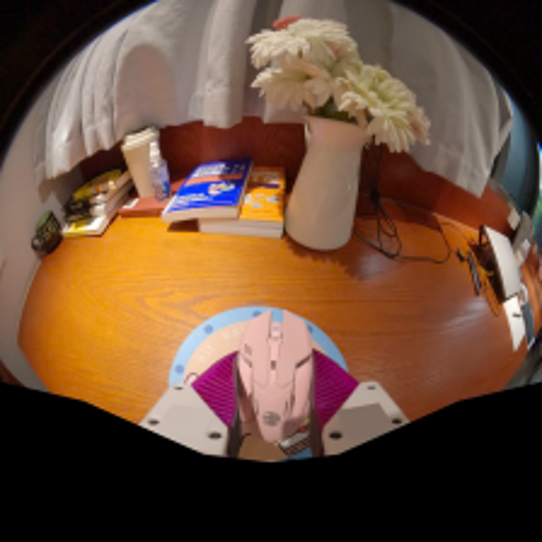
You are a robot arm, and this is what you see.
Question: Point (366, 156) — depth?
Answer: 15.5 inches

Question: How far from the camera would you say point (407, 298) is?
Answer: 11.9 inches

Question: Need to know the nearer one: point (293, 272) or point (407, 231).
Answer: point (293, 272)

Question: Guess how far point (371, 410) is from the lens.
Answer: 2.8 inches

